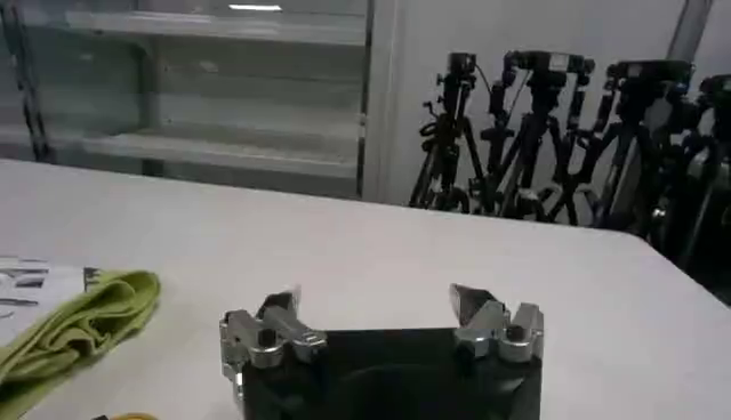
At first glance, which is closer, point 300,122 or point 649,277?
point 649,277

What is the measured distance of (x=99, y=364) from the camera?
281 millimetres

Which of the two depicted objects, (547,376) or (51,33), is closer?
(547,376)

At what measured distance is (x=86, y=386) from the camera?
0.26 metres

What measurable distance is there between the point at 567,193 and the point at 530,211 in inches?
5.46

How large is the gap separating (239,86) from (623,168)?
133.8cm

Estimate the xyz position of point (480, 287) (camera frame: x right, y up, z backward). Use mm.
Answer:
(123, -78, -421)

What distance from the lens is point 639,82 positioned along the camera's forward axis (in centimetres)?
108.2

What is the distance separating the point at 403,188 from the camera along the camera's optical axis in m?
1.61

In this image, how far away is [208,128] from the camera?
1440 mm

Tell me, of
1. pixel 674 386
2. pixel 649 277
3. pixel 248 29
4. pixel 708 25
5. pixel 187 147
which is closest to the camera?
pixel 674 386

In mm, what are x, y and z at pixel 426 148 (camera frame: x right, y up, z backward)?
(172, 208, -1152)

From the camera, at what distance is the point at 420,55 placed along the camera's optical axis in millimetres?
1474

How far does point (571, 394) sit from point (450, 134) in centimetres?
86.6

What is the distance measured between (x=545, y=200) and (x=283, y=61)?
104.9 cm

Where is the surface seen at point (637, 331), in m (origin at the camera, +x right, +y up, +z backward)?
(0.261, -0.111, -0.364)

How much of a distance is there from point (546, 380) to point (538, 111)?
3.398 ft

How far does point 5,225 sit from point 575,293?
27.76 inches

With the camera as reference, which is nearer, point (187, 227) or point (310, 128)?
point (187, 227)

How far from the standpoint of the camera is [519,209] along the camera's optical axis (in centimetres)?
123.3

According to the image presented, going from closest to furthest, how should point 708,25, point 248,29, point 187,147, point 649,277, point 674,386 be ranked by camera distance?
point 674,386, point 649,277, point 248,29, point 187,147, point 708,25

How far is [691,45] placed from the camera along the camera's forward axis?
1.37 m

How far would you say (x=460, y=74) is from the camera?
999 millimetres
